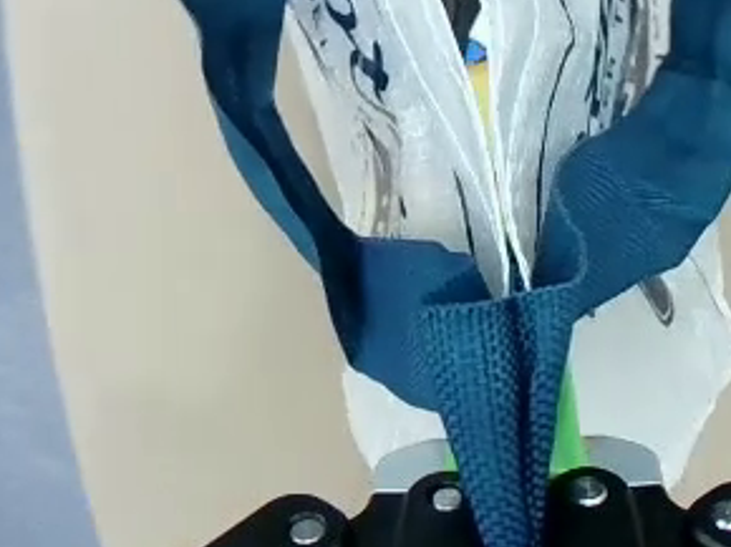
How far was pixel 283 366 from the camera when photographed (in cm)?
53.6

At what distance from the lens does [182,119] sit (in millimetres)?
524

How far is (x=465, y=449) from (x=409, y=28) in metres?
0.051

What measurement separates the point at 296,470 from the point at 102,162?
21.9 centimetres

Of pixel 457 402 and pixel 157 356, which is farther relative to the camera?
pixel 157 356

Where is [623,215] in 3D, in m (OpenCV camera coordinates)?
(0.036, -0.008, 0.125)

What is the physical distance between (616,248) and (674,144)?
0.69 inches

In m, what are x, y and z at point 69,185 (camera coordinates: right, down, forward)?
(-0.186, -0.052, 0.551)

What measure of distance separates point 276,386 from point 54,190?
0.185 m

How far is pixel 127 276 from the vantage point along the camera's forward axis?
0.552m

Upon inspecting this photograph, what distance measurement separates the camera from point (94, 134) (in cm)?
54.1

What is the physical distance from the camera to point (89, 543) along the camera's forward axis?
1683mm

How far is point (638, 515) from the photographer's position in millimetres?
110

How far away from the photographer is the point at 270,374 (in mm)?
539

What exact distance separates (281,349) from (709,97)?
42.7 cm

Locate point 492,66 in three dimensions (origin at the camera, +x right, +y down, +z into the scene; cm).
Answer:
(1.5, -2.5, 10.8)

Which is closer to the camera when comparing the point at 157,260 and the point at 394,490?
the point at 394,490

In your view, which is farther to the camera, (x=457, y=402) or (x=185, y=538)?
(x=185, y=538)

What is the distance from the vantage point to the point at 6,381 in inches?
65.53

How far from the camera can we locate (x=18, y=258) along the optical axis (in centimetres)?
160.6
